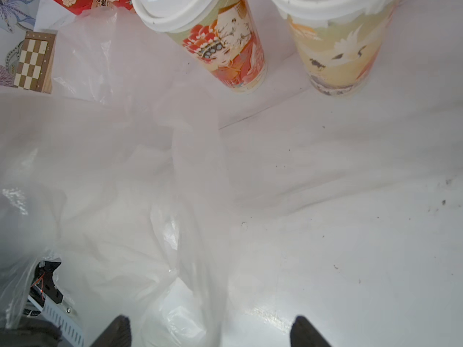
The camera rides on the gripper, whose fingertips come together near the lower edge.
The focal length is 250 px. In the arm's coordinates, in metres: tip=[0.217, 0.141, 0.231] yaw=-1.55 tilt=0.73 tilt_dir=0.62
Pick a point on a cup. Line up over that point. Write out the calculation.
Cup: pixel (201, 12)
Going straight down, the gripper lands at: (293, 260)
Error right in the image ≈ -0.036 m
Error up in the image ≈ 0.184 m
Image right, in the arm's axes = (cos(yaw), sin(yaw)) = (cos(-1.55), sin(-1.55)) = (0.021, -1.000)
Image up, in the arm's axes = (-sin(yaw), cos(yaw)) = (1.000, 0.021)
Move = error right × image right + error up × image up = -0.036 × (0.021, -1.000) + 0.184 × (1.000, 0.021) = (0.183, 0.040) m
Target = tip + move = (0.217, 0.141) + (0.183, 0.040) = (0.400, 0.181) m
Length of the move = √(0.183² + 0.040²) = 0.187 m
Lined up before moving (within 0.02 m)? 0.187 ≥ 0.02, so no
